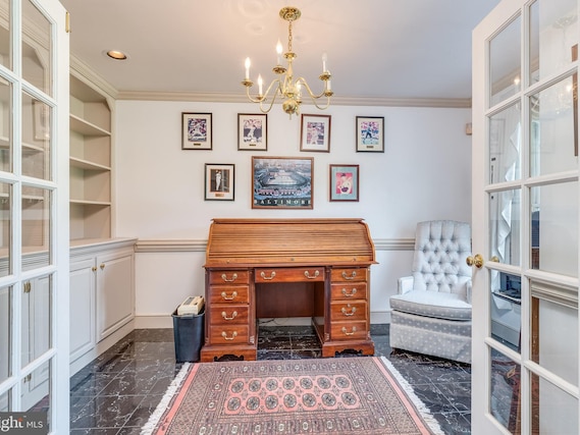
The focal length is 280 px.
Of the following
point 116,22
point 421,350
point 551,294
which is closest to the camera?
point 551,294

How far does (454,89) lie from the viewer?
2727 mm

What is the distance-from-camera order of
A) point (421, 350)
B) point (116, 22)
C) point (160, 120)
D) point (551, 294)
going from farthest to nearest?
point (160, 120)
point (421, 350)
point (116, 22)
point (551, 294)

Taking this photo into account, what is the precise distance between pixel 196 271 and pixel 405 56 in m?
2.78

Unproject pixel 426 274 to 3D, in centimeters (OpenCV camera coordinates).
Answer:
(133, 55, 260)

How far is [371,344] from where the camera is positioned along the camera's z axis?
233cm

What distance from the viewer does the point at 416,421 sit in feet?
5.05

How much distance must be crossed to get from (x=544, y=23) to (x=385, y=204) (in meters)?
2.18

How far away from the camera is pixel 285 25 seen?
1835 millimetres

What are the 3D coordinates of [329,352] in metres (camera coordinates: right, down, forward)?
(0.34, 1.14, 2.30)

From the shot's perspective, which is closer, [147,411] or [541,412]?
[541,412]

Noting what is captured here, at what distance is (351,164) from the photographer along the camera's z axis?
299cm

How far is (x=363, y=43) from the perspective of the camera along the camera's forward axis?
2015mm

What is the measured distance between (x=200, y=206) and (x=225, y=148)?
2.20ft

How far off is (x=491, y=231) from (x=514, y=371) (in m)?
0.53

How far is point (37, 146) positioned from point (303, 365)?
6.81 ft

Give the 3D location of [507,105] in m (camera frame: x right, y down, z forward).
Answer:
(0.84, -0.43, 1.02)

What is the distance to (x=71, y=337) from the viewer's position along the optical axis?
6.85 ft

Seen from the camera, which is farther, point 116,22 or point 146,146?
point 146,146

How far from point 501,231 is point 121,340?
10.2ft

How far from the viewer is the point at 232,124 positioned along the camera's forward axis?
2.95m

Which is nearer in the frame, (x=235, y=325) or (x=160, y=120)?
(x=235, y=325)

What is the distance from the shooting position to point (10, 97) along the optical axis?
35.0 inches
